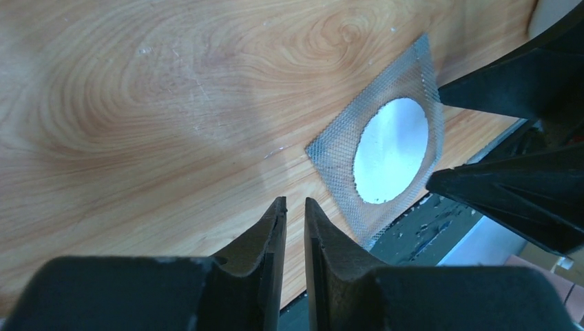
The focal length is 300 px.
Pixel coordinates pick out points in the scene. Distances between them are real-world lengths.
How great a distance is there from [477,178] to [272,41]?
0.133 metres

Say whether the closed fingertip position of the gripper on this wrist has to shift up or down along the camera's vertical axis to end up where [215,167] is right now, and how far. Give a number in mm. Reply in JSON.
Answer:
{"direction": "up", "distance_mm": 18}

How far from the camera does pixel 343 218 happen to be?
223 mm

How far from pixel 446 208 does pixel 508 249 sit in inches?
15.17

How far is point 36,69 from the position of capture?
0.094 m

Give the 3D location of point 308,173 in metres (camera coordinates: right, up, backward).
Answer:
(0.007, -0.003, -0.184)

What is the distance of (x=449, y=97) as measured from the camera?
0.779 feet

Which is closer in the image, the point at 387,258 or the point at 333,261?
the point at 333,261

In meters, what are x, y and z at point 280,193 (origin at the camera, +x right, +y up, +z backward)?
(-0.010, -0.015, -0.175)

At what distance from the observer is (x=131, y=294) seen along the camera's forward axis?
32 mm

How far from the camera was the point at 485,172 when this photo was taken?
0.529 feet

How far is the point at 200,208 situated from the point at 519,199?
17.0 cm

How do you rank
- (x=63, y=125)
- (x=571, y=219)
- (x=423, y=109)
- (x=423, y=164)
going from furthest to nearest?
(x=423, y=164) > (x=423, y=109) > (x=571, y=219) > (x=63, y=125)

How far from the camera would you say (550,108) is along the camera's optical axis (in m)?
0.216

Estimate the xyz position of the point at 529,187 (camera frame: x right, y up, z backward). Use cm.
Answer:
(12.4, -1.0, -15.6)

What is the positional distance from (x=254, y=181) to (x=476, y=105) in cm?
19.0

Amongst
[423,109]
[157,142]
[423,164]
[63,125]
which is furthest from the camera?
[423,164]

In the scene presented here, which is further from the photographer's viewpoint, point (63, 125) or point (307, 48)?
point (307, 48)

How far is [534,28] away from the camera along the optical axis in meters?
0.306

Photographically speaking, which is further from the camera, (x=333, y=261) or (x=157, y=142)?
(x=157, y=142)

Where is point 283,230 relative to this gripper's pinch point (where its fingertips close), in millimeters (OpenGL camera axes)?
(-4, -5, 42)

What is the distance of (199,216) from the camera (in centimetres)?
14.7

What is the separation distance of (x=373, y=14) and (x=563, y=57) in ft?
0.429

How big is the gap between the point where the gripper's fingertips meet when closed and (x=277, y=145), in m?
0.034

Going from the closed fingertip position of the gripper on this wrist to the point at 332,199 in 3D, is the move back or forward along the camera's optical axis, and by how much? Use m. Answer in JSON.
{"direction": "forward", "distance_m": 0.058}

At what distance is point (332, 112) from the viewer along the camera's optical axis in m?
0.180
